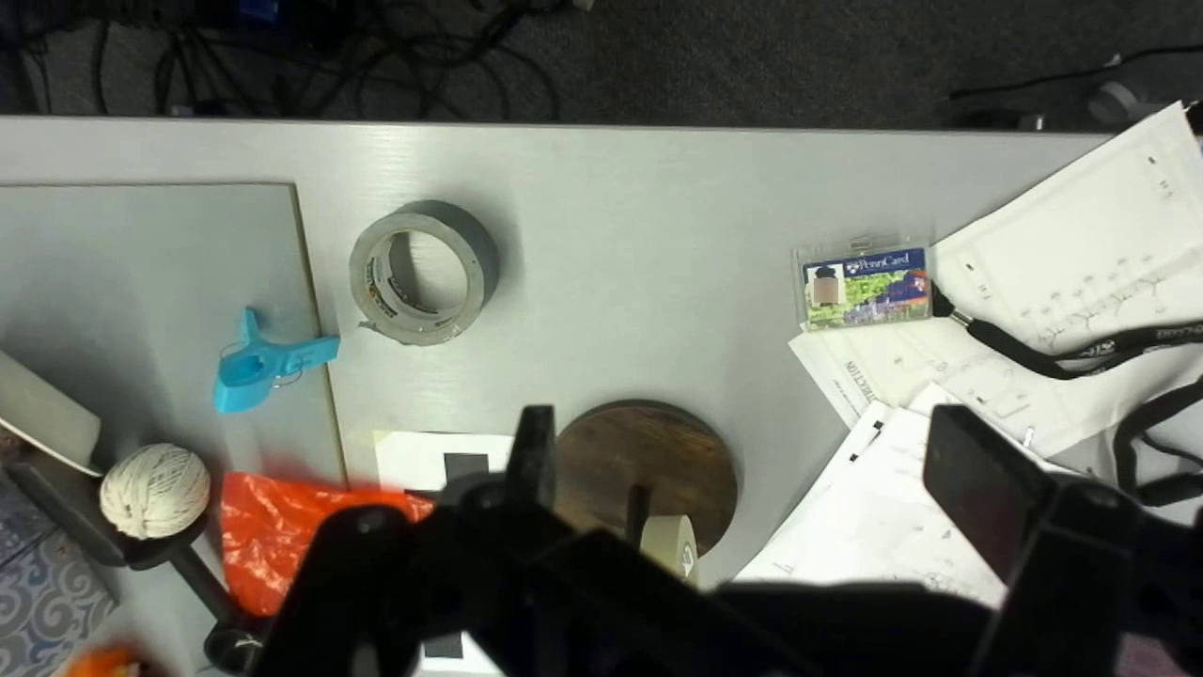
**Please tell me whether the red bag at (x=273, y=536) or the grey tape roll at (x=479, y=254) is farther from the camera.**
The red bag.

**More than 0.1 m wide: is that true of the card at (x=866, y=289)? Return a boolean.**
False

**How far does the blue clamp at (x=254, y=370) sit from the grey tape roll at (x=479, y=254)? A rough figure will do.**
0.20 m.

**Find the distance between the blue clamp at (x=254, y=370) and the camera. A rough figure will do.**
0.53 m.

